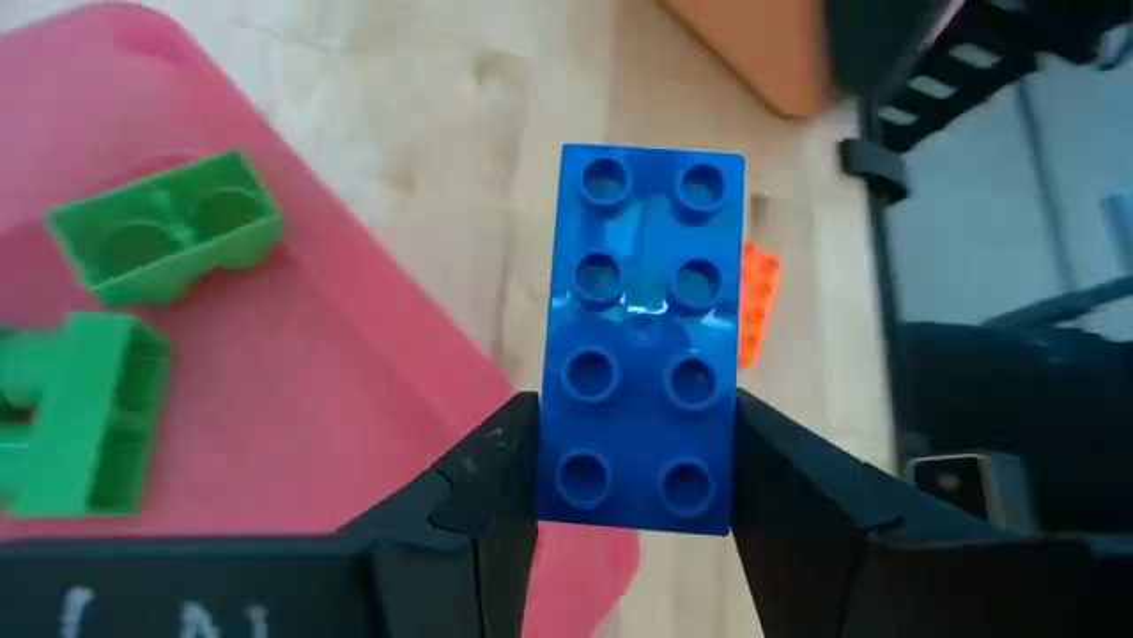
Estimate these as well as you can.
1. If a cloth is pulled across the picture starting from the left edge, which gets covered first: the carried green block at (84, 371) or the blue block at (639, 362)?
the carried green block
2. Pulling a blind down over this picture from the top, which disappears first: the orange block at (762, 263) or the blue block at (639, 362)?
the orange block
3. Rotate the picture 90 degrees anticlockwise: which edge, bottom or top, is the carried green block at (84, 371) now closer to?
bottom
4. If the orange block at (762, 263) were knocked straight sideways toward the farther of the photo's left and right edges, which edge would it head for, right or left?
left
